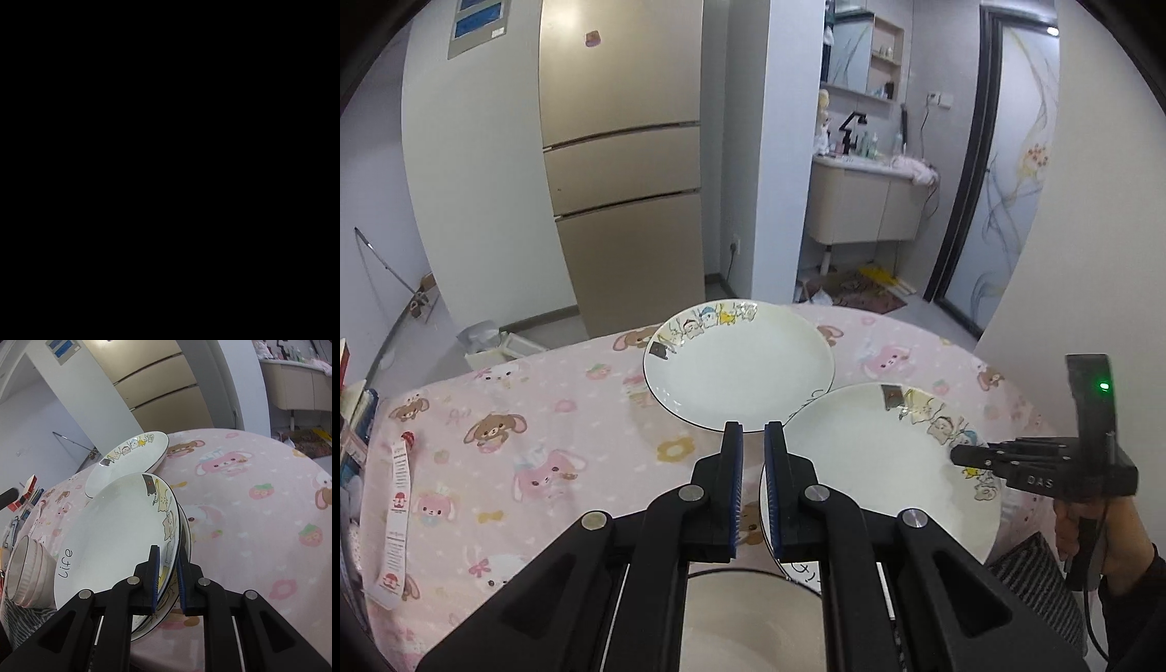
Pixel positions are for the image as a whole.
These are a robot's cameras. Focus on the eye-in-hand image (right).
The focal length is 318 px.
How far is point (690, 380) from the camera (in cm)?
34.7
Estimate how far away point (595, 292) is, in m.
1.088
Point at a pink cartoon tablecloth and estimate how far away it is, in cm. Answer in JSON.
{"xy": [521, 439], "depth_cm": 26.2}
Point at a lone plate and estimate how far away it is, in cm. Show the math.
Pixel: (737, 373)
Edges: (643, 365), (834, 365)
Size in pixels = 834 - 643 = 191 px
True size: about 20.2 cm
Depth = focal length * true size / size in pixels = 318 * 20.2 / 191 = 33.6 cm
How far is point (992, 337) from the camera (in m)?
0.458
